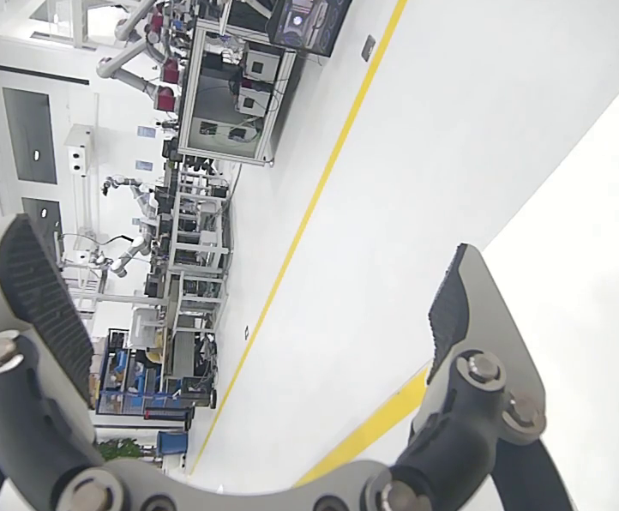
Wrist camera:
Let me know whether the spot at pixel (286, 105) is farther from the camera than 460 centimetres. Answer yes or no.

no

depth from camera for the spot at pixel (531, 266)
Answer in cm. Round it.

I'd estimate 48 centimetres.

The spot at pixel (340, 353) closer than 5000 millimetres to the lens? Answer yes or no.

yes

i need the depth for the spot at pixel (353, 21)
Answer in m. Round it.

Roughly 2.44 metres.

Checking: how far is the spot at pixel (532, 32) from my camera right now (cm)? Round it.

About 125 centimetres.

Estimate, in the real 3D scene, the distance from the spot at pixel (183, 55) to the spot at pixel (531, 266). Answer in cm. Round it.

Roughly 403 centimetres in a straight line.

